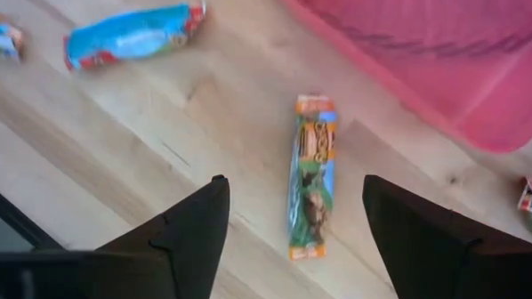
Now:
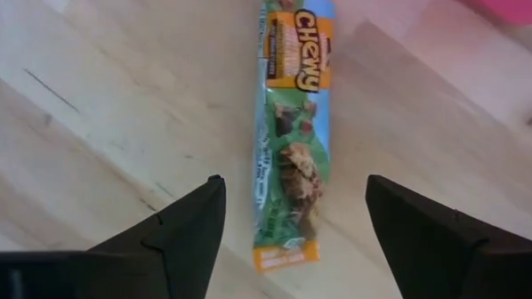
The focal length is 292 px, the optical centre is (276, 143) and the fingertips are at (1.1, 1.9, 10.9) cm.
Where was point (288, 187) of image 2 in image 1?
[308, 214]
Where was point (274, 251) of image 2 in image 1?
[300, 249]
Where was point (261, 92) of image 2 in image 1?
[295, 162]
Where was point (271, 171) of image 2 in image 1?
[299, 205]
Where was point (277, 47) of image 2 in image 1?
[304, 141]
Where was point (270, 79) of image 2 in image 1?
[300, 157]
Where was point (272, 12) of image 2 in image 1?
[302, 122]
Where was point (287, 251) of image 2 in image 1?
[307, 250]
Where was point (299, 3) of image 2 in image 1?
[316, 118]
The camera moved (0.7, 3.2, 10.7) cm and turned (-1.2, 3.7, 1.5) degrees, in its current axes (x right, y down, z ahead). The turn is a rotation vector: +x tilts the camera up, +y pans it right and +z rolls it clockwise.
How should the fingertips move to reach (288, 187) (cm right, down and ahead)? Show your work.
In image 1: (308, 214)
Lens distortion: small
Without the rotation = (308, 214) rotated by (1.2, -3.7, -1.5) degrees = (291, 207)
Disparity in y = 207 - 187 = 20 px
Pixels from centre = 207 - 143 = 64 px
Depth = (focal length · move down - pixels from centre · move ahead) / disparity = (292 · 3.2 - 64 · 10.7) / 20 = (934.4 - 684.8) / 20 = 249.6 / 20 = 12.5 cm
Right of the camera = (x - centre x) · depth / focal length = (288 - 276) · 12.5 / 292 = 0.5 cm
Down from the camera = (y - centre y) · depth / focal length = (187 - 143) · 12.5 / 292 = 1.9 cm
From the fingertips = (right, down, depth) - fingertips = (0.5, 1.9, 12.5) - (1.1, 1.9, 10.9) = (-0.6, 0.0, 1.6) cm
Would the fingertips close on that exact spot? maybe
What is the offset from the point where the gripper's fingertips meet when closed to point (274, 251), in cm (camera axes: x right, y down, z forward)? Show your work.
In image 1: (300, 249)
Lens distortion: small, but the shift is too small to rely on once the turn is undone
Depth ≈ 13.4 cm
Right of the camera = (x - centre x) · depth / focal length = (274 - 276) · 13.4 / 292 = -0.1 cm
Down from the camera = (y - centre y) · depth / focal length = (251 - 143) · 13.4 / 292 = 5.0 cm
From the fingertips = (right, down, depth) - fingertips = (-0.1, 5.0, 13.4) - (1.1, 1.9, 10.9) = (-1.2, 3.1, 2.5) cm
Would the fingertips close on that exact spot? no
